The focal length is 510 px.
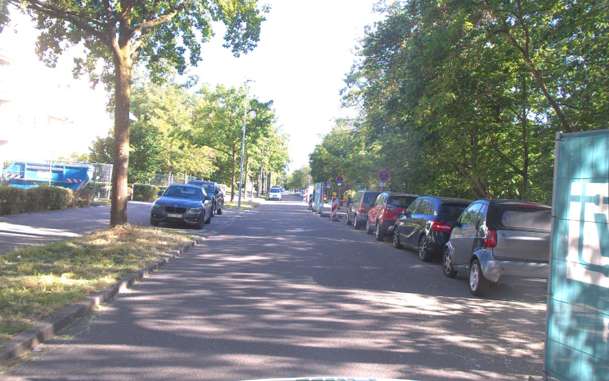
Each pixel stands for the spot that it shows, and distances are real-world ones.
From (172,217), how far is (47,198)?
5.73 m

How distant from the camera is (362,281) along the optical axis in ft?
28.7

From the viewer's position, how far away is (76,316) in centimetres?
578

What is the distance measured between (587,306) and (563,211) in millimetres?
693

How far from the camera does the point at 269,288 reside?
7.94 meters

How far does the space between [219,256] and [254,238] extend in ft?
14.0

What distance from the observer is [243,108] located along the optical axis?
133 ft

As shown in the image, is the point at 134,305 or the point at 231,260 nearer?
the point at 134,305

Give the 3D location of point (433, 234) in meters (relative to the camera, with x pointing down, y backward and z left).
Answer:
(1.05, -11.95, -2.89)

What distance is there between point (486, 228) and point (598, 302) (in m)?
4.71

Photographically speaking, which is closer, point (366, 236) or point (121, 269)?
point (121, 269)

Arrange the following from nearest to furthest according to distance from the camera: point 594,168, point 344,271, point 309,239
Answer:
point 594,168 < point 344,271 < point 309,239

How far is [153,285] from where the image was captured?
317 inches

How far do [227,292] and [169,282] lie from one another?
49.5 inches

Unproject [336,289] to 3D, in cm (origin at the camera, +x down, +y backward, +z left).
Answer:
(152, -798, -42)

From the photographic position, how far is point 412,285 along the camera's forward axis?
8679mm

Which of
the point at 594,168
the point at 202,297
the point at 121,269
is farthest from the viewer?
the point at 121,269

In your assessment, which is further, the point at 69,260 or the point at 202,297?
the point at 69,260

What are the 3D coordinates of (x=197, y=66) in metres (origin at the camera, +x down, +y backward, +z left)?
(-3.60, -15.97, 3.50)

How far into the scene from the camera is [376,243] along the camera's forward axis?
15.8 metres

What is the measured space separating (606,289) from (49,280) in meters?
6.78

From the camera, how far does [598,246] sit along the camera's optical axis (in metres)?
3.62

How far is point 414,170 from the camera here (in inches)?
1061
